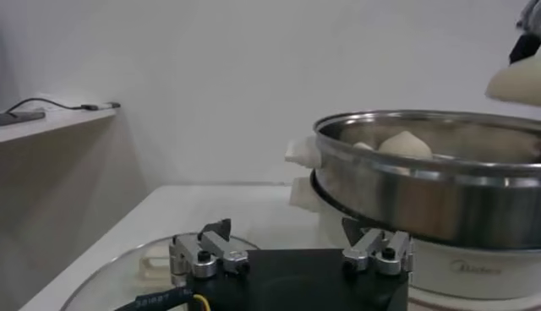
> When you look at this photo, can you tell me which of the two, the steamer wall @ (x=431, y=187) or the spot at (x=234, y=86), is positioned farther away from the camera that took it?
spot at (x=234, y=86)
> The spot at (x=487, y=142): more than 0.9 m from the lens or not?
no
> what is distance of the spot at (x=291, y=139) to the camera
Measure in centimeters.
69.9
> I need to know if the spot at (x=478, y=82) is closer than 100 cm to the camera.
yes
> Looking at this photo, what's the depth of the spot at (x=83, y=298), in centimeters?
37.4
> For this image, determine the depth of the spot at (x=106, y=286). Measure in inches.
15.5
